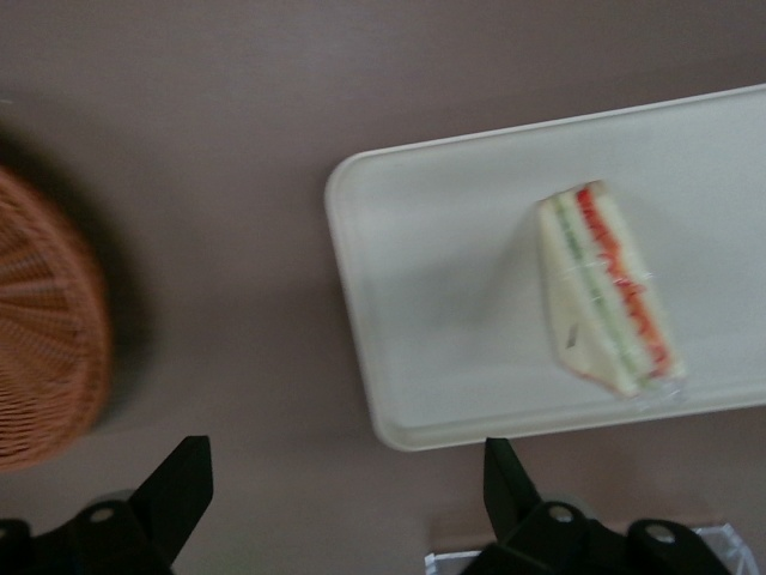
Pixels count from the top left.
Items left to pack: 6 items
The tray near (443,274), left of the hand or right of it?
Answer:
Right
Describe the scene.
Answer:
A wrapped, wedge-shaped sandwich with red and green layers sits on a white tray with rounded corners. A round woven brown item is partly visible at the left on a plain greyish-brown surface. Two black gripper fingers reach in from the bottom, and part of a clear plastic object shows at the lower right.
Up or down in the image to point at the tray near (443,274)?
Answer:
Up
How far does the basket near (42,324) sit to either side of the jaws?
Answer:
26.2 centimetres to the left
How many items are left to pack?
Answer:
There are 6 items left to pack.
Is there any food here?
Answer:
Yes, there is some food in view.
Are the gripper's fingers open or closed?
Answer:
Open, spread apart
